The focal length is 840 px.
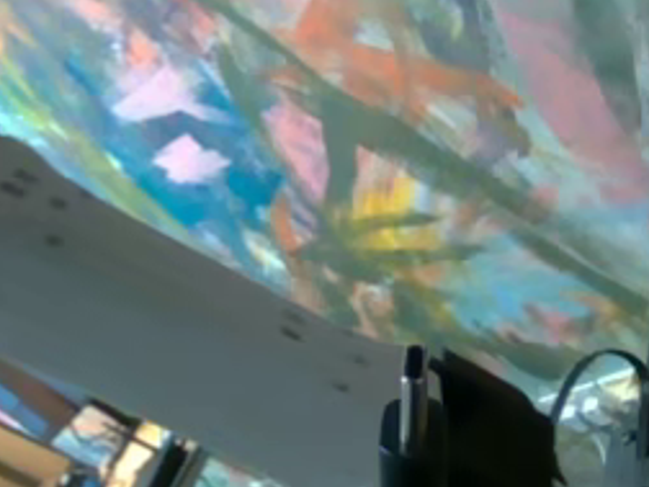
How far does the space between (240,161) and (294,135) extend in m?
0.137

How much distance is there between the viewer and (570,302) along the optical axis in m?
1.207

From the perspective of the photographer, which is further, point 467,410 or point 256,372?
point 467,410

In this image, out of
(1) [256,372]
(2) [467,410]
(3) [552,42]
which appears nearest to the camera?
(1) [256,372]

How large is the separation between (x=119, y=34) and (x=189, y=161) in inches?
9.46

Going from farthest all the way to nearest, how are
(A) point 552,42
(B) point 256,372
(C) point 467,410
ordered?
(A) point 552,42, (C) point 467,410, (B) point 256,372

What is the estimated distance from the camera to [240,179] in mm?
1312

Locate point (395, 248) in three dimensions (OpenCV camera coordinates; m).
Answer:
(0.112, 0.010, 1.289)

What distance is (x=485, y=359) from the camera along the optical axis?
1444mm

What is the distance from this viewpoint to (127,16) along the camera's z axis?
111.3 cm

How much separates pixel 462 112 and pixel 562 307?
39.3cm

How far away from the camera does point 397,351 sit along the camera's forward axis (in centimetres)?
32.2

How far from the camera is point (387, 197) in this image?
119.5 centimetres

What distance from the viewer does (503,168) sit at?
1043mm

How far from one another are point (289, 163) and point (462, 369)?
3.001ft

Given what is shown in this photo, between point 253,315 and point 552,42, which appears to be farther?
point 552,42

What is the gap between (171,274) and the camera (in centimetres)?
29.5

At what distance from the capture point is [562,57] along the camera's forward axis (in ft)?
2.857

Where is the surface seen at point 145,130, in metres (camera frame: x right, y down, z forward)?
(-0.267, -0.169, 1.306)

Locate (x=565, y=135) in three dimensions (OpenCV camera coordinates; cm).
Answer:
(27.9, -12.4, 95.6)

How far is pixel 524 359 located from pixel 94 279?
120.3 centimetres

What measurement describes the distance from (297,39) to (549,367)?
0.702m
